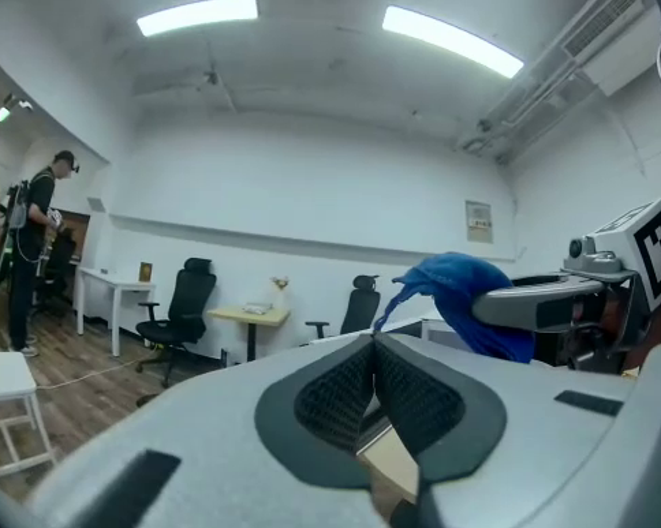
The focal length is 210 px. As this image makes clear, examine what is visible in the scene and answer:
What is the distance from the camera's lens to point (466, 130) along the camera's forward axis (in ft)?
6.275

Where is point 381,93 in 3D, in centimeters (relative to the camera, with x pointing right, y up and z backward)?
(51.5, 190.0, -178.4)

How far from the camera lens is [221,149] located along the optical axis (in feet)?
7.318

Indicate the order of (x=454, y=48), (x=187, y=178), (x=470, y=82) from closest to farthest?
1. (x=454, y=48)
2. (x=470, y=82)
3. (x=187, y=178)

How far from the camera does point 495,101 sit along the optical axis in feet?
4.542

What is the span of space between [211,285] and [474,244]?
3088mm

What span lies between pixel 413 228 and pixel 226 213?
210.8 cm

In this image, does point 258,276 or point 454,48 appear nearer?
point 454,48

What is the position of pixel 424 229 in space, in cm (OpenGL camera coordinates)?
(106.4, 37.6, -217.6)

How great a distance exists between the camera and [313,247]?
2236 mm

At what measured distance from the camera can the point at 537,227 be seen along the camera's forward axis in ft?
5.891

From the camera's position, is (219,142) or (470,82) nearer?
(470,82)

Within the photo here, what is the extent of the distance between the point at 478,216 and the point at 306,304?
237.6 cm

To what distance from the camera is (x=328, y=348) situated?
0.099m

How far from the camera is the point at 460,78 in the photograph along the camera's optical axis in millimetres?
1319

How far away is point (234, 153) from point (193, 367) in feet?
8.156

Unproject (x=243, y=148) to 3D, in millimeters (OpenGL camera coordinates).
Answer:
(-1100, 1365, -2230)

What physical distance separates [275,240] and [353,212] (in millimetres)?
903

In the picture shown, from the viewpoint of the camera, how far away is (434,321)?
51.7cm

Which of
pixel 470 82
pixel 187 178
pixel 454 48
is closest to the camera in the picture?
pixel 454 48

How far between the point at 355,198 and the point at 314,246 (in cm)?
69.5

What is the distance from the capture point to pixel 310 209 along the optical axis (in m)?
2.185

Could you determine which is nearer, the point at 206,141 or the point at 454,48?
the point at 454,48
